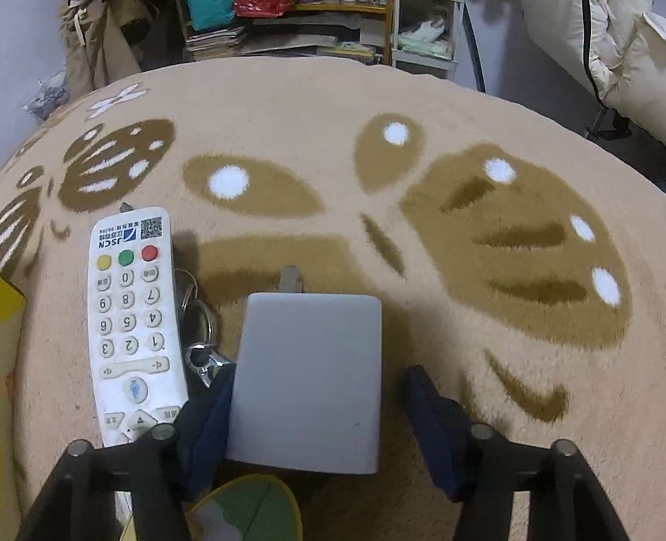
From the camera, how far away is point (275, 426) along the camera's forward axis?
8.6cm

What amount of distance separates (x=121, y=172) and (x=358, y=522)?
252 mm

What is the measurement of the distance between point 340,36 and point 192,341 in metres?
1.039

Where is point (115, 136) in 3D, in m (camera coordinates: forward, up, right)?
(0.212, 0.127, -0.196)

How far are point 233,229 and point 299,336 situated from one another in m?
0.080

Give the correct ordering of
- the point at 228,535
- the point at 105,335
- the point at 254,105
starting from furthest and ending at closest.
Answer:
the point at 254,105, the point at 105,335, the point at 228,535

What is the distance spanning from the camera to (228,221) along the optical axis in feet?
0.519

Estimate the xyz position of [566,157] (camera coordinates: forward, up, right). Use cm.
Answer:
(21.7, 11.0, 22.0)

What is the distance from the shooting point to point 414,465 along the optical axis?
0.098 m

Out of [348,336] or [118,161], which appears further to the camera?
[118,161]

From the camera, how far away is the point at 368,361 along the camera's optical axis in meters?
0.098

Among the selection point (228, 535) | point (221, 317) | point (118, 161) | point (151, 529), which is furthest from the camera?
point (118, 161)

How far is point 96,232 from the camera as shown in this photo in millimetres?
112

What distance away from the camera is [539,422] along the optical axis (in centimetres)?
10.1

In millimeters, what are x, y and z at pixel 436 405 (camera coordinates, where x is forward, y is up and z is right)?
(84, -40, 32)

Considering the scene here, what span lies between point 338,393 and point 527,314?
10.2cm

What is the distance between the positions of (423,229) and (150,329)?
0.443ft

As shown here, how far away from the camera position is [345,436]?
85 mm

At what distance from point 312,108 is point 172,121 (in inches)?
4.70

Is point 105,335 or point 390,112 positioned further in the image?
point 390,112

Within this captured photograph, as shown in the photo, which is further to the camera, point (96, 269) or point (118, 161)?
point (118, 161)

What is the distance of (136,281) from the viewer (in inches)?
4.24

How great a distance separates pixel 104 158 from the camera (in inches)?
7.60
